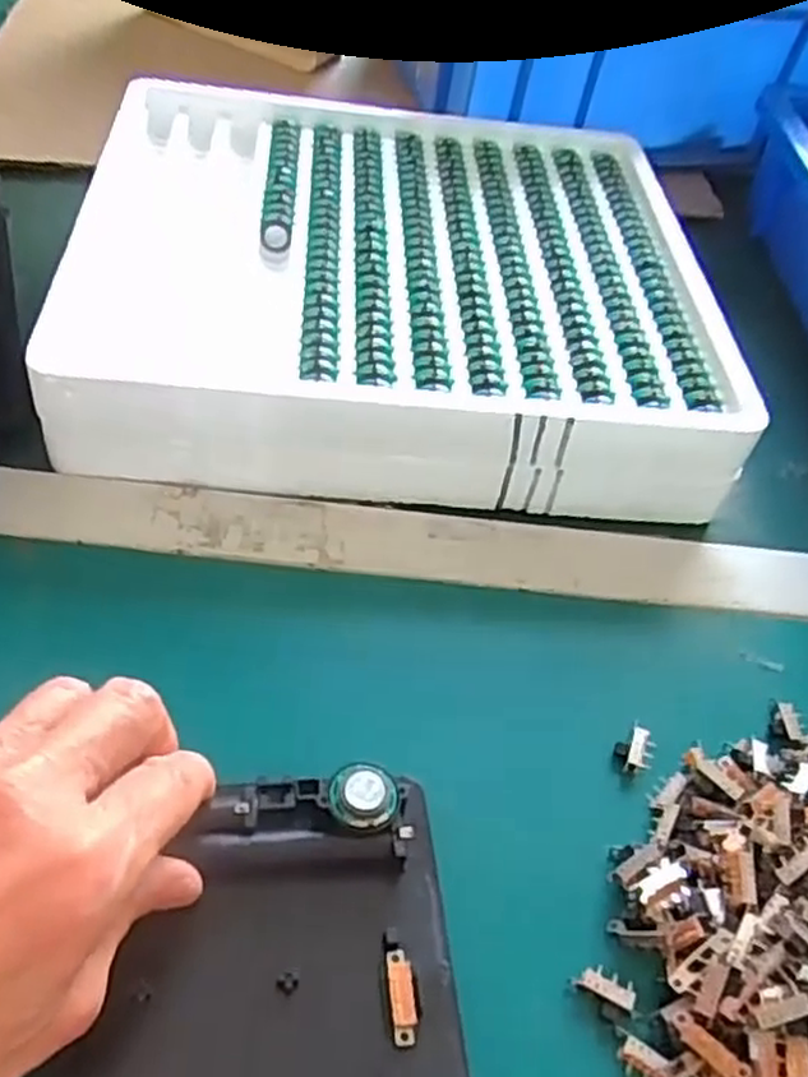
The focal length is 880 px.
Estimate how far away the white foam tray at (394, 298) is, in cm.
47.4
